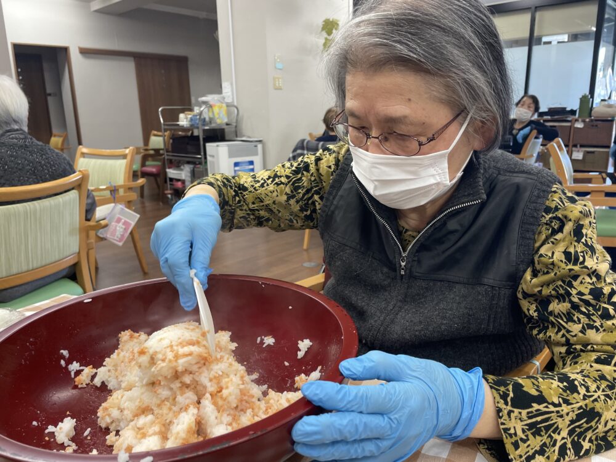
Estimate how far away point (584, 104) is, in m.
6.555
